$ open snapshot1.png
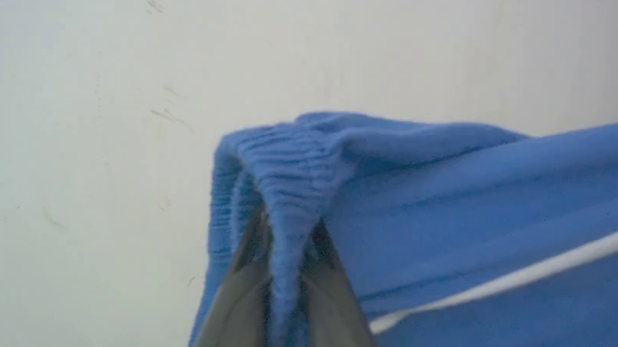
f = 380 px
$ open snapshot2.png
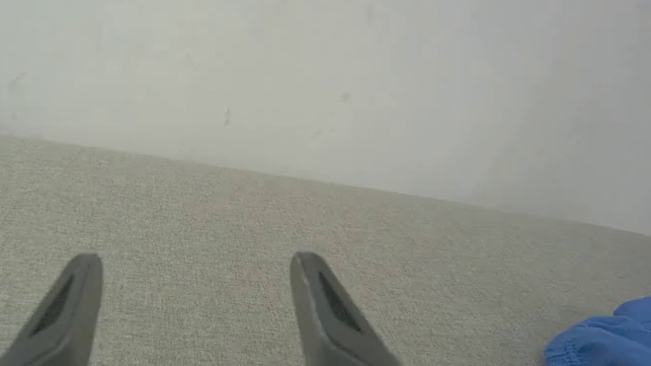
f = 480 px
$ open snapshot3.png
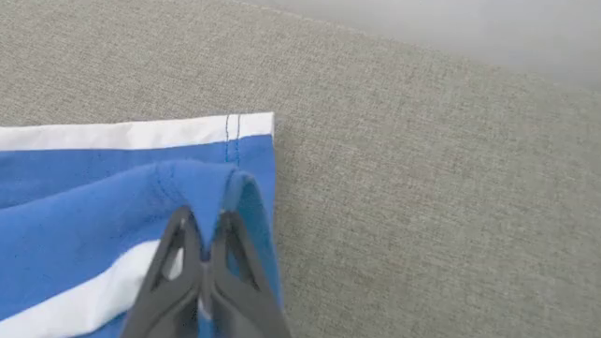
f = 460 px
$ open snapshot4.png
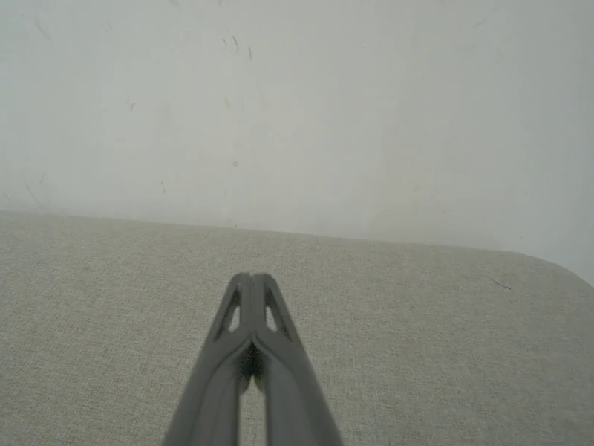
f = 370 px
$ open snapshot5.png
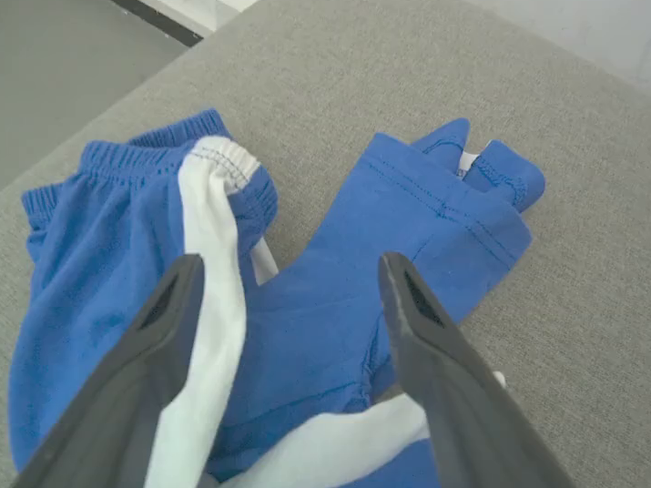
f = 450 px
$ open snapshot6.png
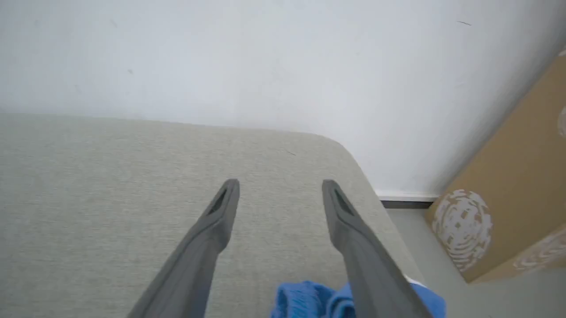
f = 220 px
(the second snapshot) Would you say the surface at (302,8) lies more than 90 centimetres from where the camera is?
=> no
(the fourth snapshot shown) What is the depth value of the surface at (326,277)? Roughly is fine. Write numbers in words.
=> thirty-seven centimetres
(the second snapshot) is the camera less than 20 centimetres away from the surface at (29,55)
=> no
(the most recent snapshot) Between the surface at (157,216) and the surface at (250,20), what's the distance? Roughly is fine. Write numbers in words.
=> thirty-seven centimetres
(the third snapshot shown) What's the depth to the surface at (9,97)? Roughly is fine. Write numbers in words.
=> twenty-two centimetres
